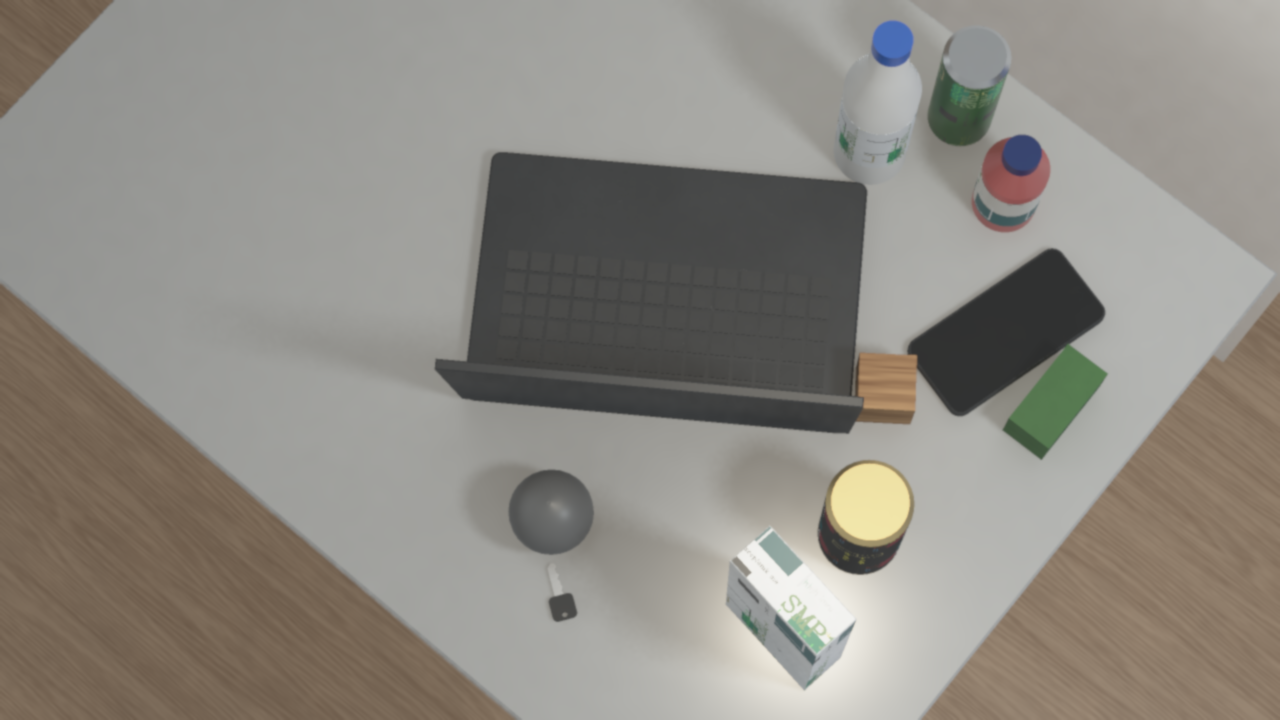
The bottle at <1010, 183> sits 188cm from the camera.
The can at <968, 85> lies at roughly 186cm from the camera.
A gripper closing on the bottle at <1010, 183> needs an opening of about 5cm.
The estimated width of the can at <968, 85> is 5cm.
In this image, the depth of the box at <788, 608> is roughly 170cm.
